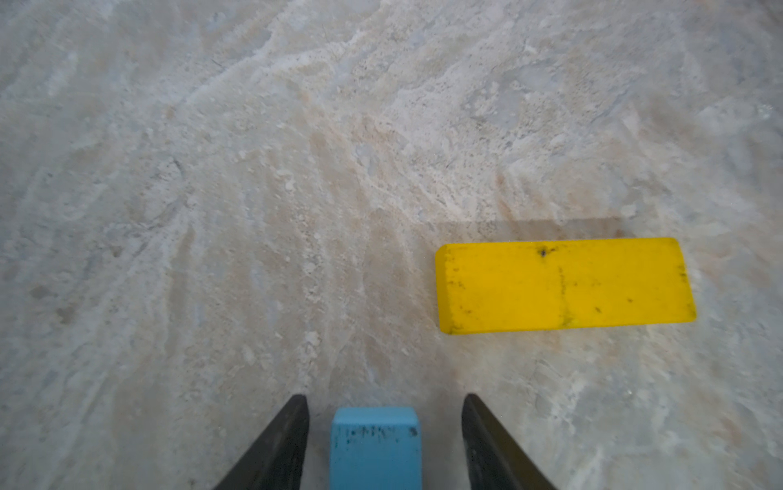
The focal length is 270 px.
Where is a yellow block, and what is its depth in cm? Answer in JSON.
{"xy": [509, 286], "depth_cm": 9.7}
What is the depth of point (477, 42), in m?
0.135
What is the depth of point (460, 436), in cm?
10.0
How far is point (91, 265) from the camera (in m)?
0.105
